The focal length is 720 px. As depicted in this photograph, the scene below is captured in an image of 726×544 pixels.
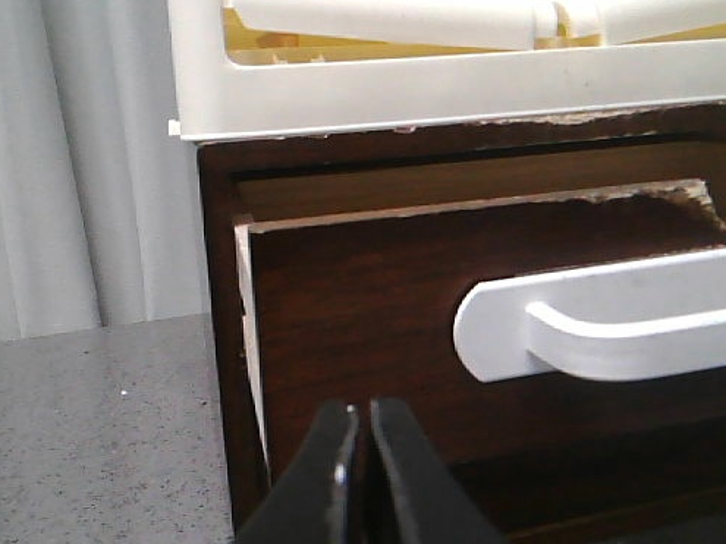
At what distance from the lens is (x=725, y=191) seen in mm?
435

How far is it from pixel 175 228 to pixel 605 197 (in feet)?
2.161

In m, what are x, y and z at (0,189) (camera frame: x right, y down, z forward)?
(-0.376, -0.085, 0.752)

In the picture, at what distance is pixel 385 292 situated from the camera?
20.3 cm

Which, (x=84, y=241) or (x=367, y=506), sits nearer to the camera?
(x=367, y=506)

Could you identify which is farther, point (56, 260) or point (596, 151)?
point (56, 260)

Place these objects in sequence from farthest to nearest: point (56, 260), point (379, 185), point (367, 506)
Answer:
point (56, 260) → point (379, 185) → point (367, 506)

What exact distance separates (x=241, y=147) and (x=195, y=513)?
0.243 metres

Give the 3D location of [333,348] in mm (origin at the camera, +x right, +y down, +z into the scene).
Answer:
(-8, 21, 204)

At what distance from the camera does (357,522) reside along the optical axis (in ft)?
0.344

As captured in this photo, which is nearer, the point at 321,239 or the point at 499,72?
the point at 321,239

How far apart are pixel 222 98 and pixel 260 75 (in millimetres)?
18

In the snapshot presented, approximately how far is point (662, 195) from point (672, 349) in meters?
0.052

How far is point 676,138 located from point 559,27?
2.94 inches

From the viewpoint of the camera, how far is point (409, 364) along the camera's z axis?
0.688 feet

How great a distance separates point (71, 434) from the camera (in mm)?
544

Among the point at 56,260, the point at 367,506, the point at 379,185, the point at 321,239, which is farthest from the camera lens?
the point at 56,260

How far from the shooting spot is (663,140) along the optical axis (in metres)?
0.332

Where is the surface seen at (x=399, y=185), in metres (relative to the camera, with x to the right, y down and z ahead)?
(0.016, -0.037, 0.309)

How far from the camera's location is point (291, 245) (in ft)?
0.639

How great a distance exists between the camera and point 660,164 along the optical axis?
1.114 feet

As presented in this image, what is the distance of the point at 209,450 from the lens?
50.2 cm

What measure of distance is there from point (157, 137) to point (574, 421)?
652mm
